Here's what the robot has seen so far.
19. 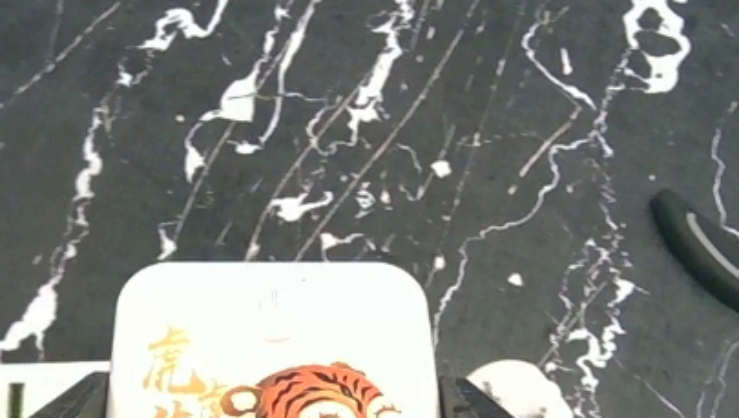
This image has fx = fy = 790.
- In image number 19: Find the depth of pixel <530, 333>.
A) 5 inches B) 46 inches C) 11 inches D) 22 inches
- C) 11 inches
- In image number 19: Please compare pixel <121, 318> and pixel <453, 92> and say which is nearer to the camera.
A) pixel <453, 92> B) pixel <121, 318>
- B) pixel <121, 318>
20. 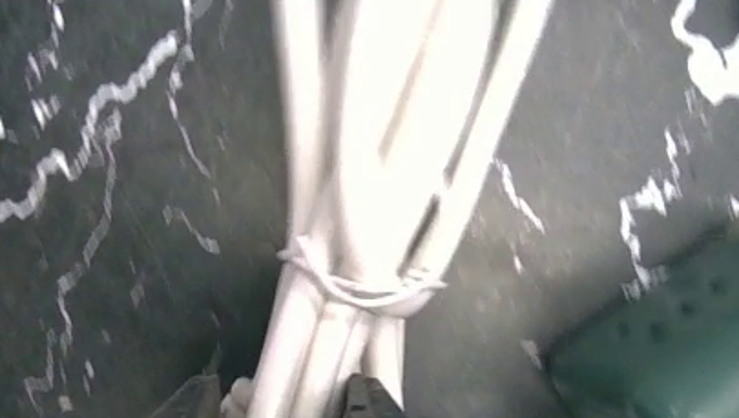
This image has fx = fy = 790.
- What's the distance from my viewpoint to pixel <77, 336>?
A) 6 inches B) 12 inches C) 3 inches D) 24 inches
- A) 6 inches
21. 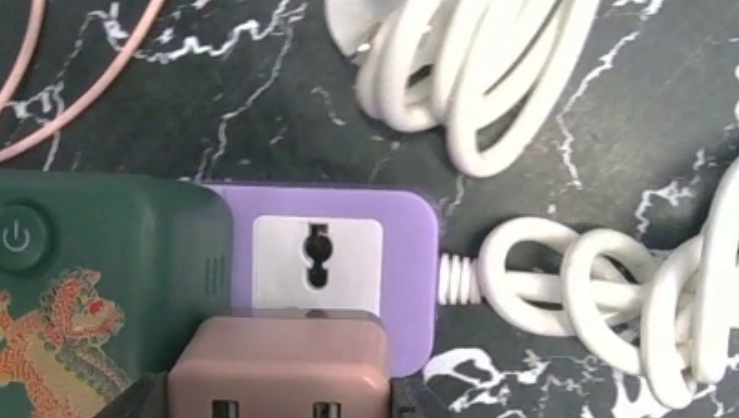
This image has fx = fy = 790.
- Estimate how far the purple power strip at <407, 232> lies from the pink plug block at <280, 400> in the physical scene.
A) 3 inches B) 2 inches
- A) 3 inches
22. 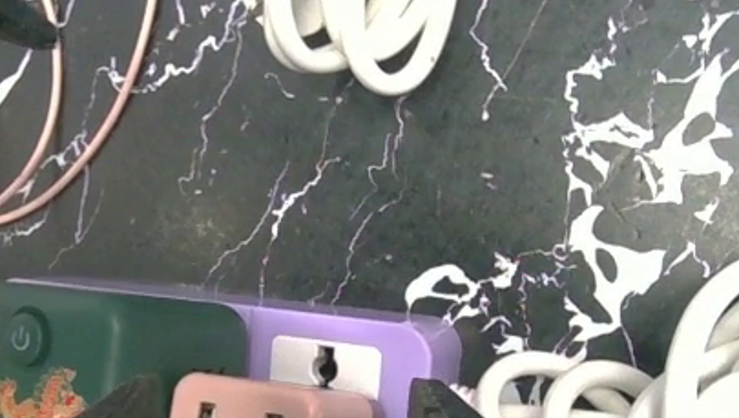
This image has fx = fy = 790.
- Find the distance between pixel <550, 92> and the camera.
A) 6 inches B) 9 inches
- B) 9 inches
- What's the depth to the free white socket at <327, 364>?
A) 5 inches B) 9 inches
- B) 9 inches
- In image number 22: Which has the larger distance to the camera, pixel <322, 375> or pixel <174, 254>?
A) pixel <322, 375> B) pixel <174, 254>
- B) pixel <174, 254>
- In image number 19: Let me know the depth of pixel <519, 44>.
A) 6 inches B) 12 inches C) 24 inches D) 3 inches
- B) 12 inches
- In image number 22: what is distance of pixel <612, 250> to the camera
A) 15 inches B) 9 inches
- B) 9 inches
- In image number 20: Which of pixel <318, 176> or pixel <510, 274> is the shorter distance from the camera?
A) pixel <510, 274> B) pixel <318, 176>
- B) pixel <318, 176>
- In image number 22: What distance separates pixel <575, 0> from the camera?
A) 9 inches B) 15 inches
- A) 9 inches
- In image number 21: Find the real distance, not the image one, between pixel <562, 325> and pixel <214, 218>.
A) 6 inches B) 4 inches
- B) 4 inches
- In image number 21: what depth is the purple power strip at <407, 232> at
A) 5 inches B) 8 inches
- B) 8 inches
